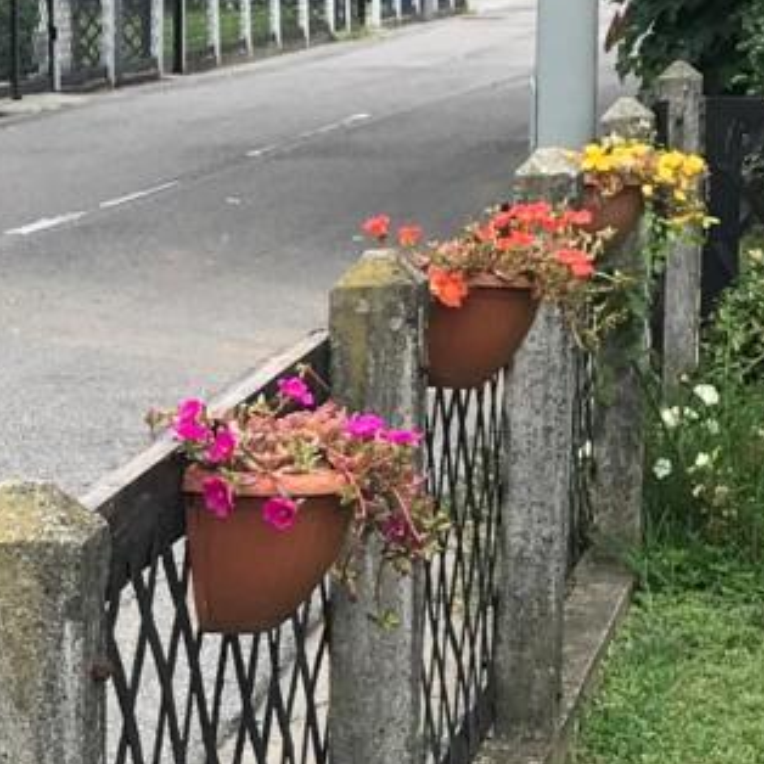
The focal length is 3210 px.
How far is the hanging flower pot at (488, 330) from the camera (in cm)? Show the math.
Edge pixels: (424, 318), (536, 318)
Real size ~ 20.7 cm
Size in pixels = 536 - 424 = 112 px
Depth = focal length * real size / size in pixels = 3210 * 20.7 / 112 = 593.3 cm
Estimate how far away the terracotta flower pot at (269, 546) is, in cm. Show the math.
Edge pixels: (186, 532), (350, 532)
Real size ~ 20.6 cm
Size in pixels = 350 - 186 = 164 px
Depth = focal length * real size / size in pixels = 3210 * 20.6 / 164 = 403.2 cm
